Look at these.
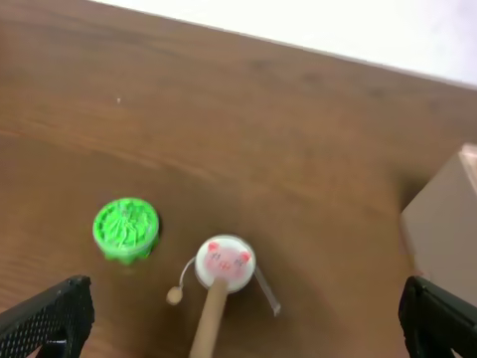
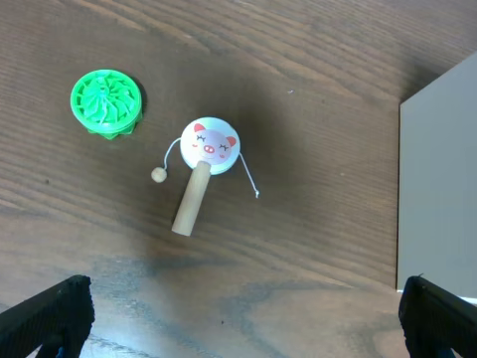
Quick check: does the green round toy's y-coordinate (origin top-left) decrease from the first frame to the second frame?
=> Yes
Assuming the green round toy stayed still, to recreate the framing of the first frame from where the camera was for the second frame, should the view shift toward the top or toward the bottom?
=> Toward the top
